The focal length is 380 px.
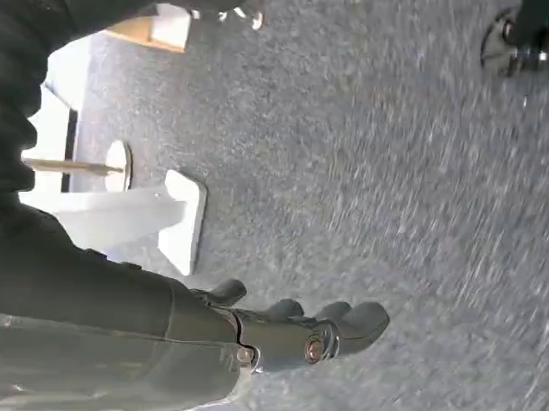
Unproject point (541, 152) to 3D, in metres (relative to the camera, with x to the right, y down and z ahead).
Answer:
(0.319, -0.064, 0.432)

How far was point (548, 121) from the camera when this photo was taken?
0.425 m

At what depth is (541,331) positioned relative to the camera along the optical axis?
0.434 m

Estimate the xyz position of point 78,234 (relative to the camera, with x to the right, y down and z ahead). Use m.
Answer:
(-0.470, 0.070, 0.909)

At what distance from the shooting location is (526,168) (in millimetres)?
445

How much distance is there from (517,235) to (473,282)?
0.288 feet

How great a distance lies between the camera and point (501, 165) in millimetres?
466

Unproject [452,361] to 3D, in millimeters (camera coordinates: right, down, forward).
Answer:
(256, 225, 524)

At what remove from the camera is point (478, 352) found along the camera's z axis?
0.495 metres

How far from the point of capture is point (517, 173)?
45.2 cm

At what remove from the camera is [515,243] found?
45.6 centimetres

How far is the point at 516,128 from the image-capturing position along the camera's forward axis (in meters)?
0.452

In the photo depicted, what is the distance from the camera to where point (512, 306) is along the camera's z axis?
46.0 centimetres

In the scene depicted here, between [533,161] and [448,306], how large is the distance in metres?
0.226
